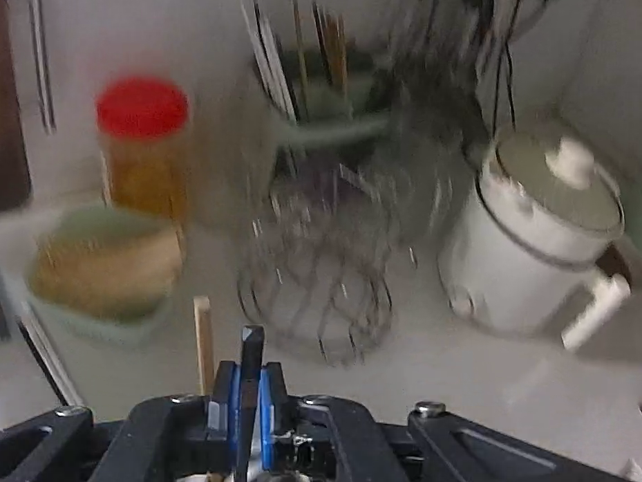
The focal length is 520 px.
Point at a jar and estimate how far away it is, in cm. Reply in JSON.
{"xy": [142, 114], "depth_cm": 48.1}
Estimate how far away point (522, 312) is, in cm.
53.9
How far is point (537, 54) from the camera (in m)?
0.847
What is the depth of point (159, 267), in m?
0.468
